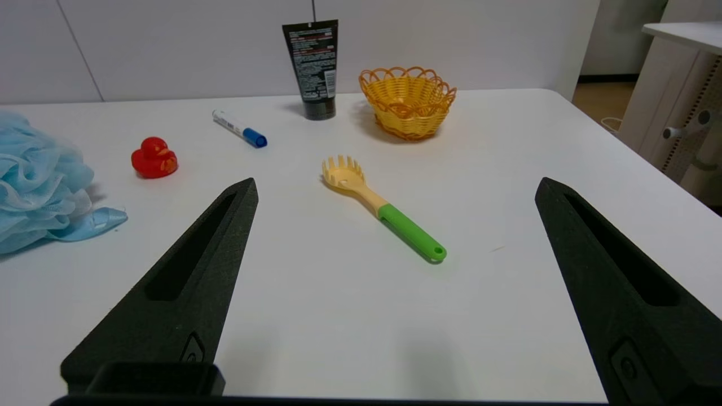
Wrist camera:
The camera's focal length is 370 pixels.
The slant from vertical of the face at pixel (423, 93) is 46 deg.
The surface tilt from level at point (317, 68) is 79 deg.
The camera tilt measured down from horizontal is 34 deg.
